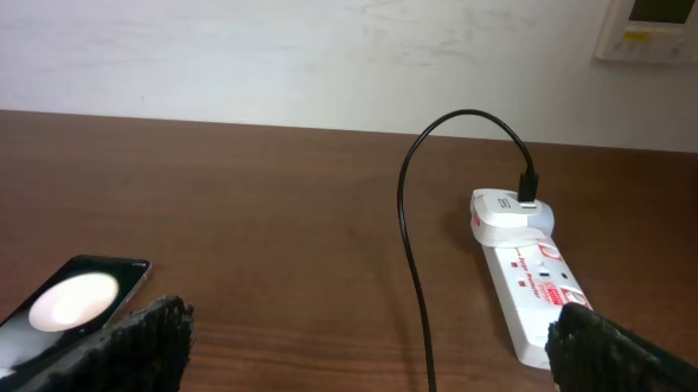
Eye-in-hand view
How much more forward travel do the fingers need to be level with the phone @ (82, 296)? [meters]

About 0.157 m along the axis.

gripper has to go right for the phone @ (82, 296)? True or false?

false

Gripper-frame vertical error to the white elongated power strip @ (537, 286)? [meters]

It's 0.135 m down.

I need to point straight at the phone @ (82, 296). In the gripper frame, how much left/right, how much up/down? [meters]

It's 0.228 m left and 0.135 m down.

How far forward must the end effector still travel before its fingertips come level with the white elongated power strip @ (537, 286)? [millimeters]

Looks like 172 mm.

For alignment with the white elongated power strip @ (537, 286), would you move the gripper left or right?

That's right.

